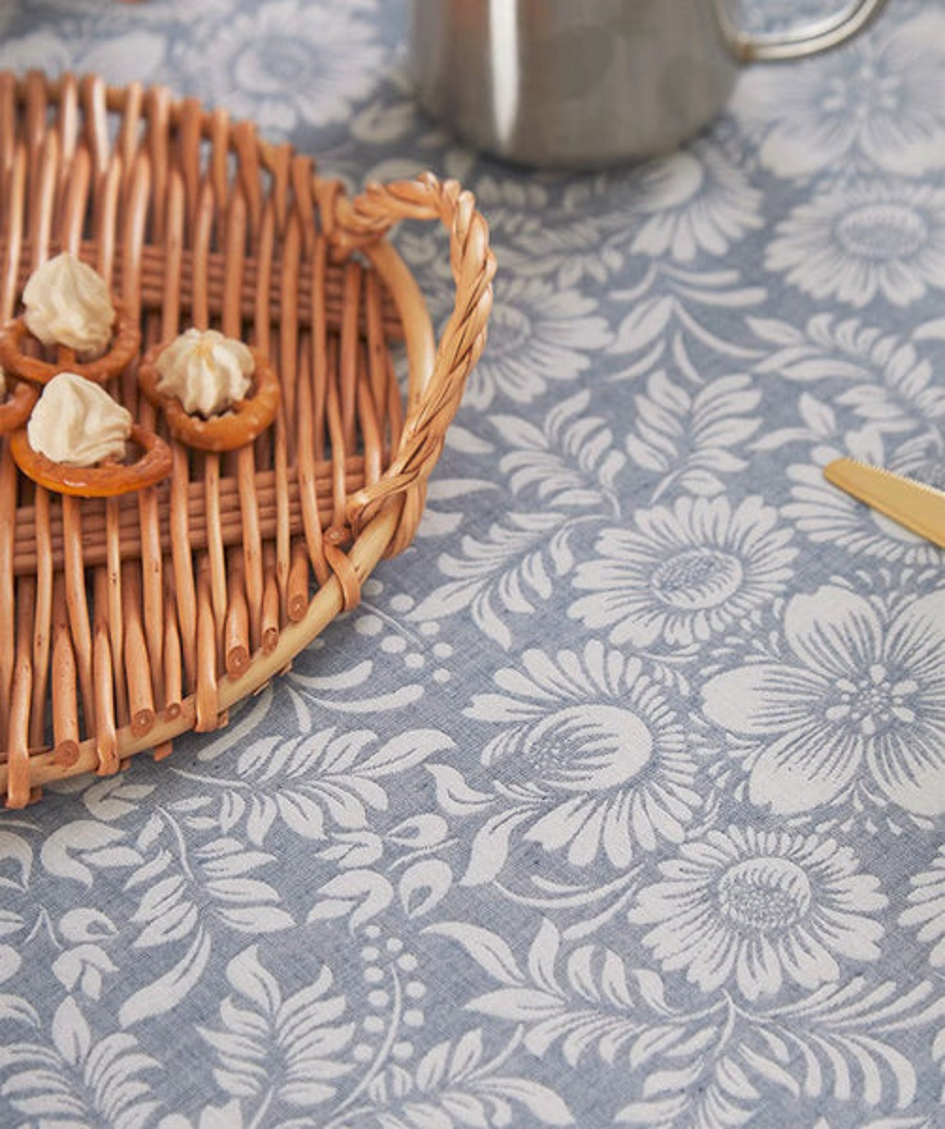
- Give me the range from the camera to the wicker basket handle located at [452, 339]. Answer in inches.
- 26.9 in
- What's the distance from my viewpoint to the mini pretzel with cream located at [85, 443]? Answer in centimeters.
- 71.1 cm
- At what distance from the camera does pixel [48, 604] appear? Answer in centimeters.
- 69.7 cm
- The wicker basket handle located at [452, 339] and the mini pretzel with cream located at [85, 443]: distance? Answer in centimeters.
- 11.7 cm
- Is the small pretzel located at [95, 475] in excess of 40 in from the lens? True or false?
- false
